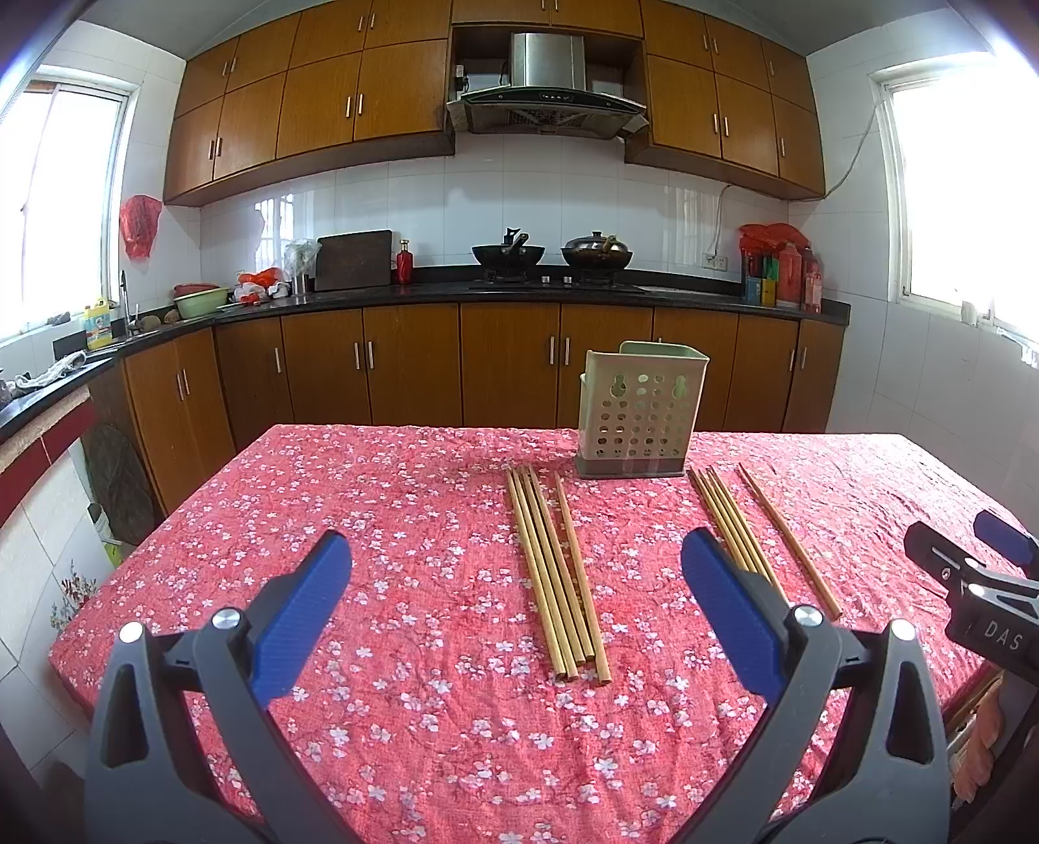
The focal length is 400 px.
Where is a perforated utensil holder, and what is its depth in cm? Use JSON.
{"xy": [639, 415], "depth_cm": 41.7}
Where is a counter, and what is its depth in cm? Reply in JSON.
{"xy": [455, 292], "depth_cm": 147.1}
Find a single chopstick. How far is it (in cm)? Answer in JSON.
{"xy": [789, 541], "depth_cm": 31.5}
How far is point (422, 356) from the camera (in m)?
1.509
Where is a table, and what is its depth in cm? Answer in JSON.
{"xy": [390, 520], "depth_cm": 36.1}
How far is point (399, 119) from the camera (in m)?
1.302
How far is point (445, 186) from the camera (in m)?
1.761
